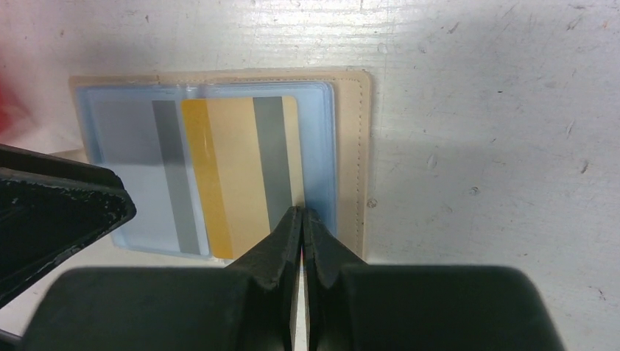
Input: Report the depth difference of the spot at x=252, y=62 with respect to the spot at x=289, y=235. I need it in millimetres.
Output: about 37 millimetres
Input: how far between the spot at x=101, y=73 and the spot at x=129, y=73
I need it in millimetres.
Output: about 18 millimetres
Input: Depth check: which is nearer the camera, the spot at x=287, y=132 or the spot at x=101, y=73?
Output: the spot at x=287, y=132
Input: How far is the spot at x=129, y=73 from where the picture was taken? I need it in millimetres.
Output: about 160 millimetres
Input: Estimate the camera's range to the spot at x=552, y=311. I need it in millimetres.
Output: about 143 millimetres
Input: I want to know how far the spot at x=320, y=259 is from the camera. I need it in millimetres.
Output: about 84 millimetres
